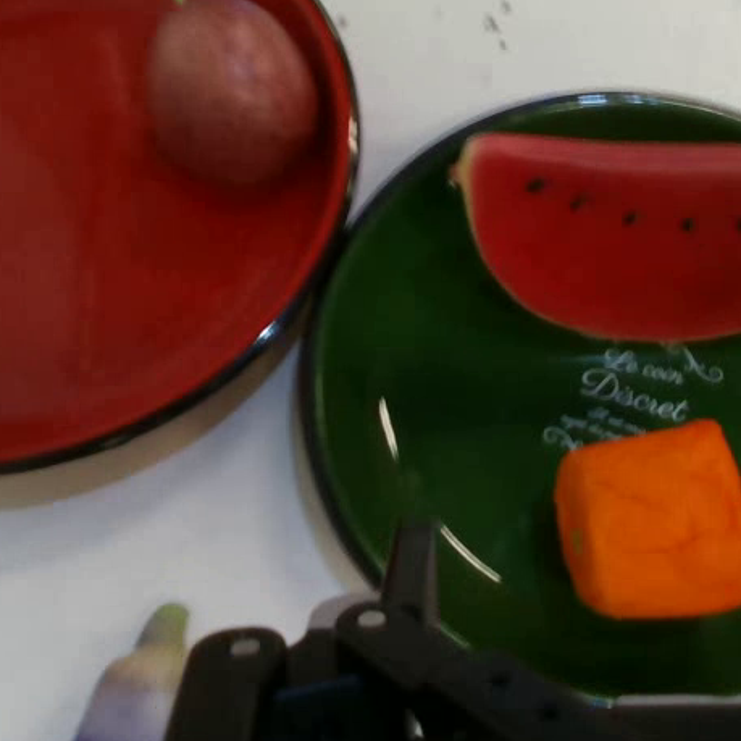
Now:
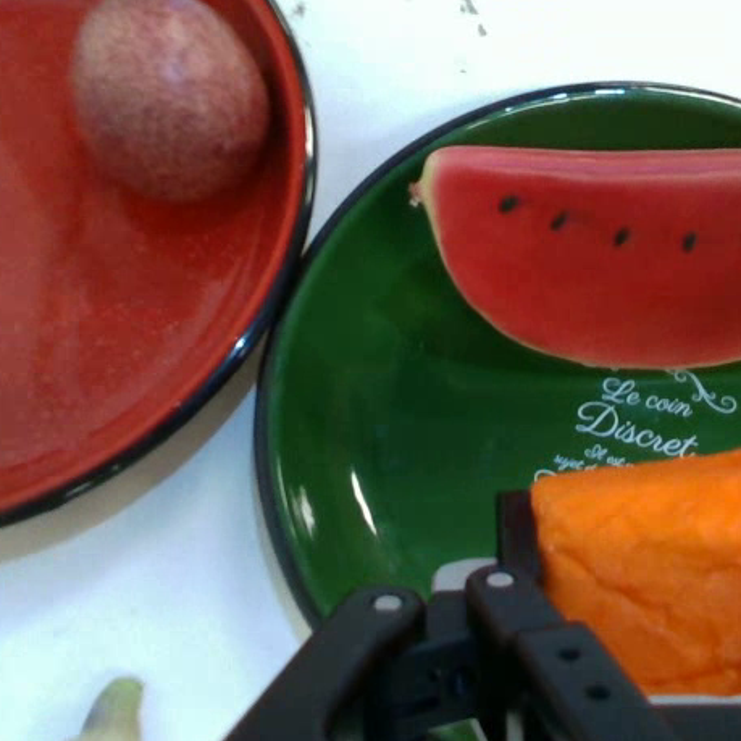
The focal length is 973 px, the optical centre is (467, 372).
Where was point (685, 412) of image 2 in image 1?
[677, 380]
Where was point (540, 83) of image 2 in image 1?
[554, 92]
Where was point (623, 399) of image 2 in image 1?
[623, 367]
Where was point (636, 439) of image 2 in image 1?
[634, 403]
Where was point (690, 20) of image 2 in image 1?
[687, 41]
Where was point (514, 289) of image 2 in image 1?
[534, 264]
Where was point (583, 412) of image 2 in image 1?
[588, 378]
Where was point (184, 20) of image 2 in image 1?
[252, 23]
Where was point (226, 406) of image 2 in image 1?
[273, 365]
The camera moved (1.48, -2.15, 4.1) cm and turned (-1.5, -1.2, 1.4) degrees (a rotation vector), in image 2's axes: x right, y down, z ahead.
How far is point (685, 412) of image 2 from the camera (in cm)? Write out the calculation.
Match in image 1: (677, 380)
Lens distortion: small
Corrected for the turn = (677, 380) rotated by (1.5, 1.2, -1.4) degrees = (698, 349)
Parallax in y = 349 - 412 = -63 px
Pixels from centre = 349 - 372 = -23 px
Depth = (focal length * move down - pixels from centre * move ahead) / parallax = (973 * (-2.15) - (-23) * 4.1) / (-63) = (-2091.95 - (-94.3)) / (-63) = -1997.65 / (-63) = 31.7 cm
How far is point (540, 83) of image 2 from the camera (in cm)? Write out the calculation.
Match in image 1: (554, 92)
Lens distortion: small
Corrected for the turn = (554, 92) rotated by (1.5, 1.2, -1.4) degrees = (568, 61)
Parallax in x = 568 - 540 = 28 px
Pixels from centre = 568 - 467 = 101 px
Depth = (focal length * move right - pixels from centre * move ahead) / parallax = (973 * 1.48 - 101 * 4.1) / 28 = (1440.04 - 414.1) / 28 = 1025.94 / 28 = 36.6 cm
